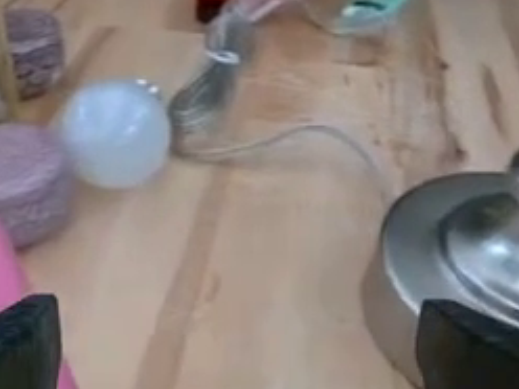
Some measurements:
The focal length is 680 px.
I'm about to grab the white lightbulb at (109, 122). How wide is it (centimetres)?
5.7cm

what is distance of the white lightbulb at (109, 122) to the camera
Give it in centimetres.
34.7cm

